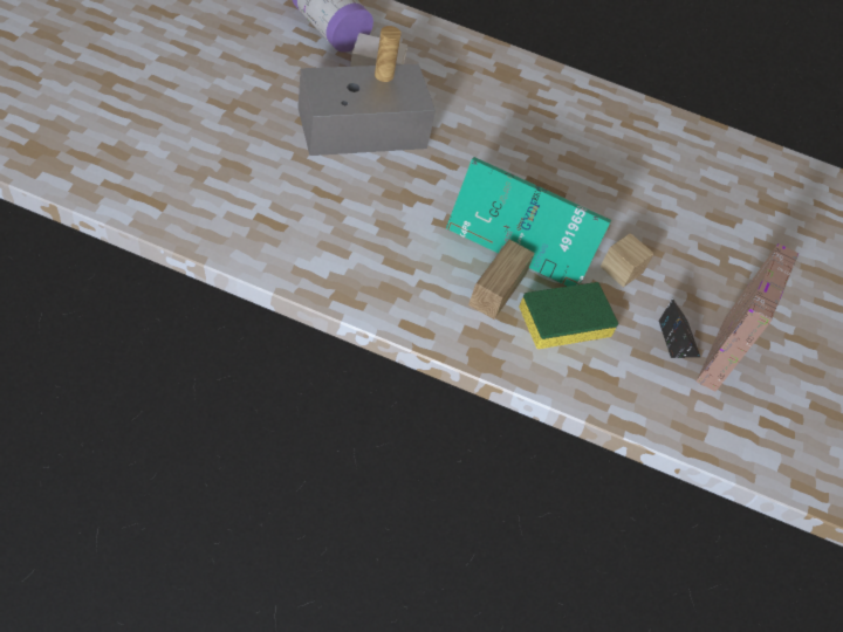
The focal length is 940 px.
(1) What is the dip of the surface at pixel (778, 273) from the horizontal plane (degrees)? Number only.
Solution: 0
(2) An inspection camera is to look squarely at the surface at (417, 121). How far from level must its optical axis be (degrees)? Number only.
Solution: 0
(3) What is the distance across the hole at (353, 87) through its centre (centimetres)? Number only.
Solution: 1.6
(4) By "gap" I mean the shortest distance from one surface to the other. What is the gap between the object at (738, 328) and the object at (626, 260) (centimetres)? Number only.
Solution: 10.5
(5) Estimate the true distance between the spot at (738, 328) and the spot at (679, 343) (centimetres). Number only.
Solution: 8.7
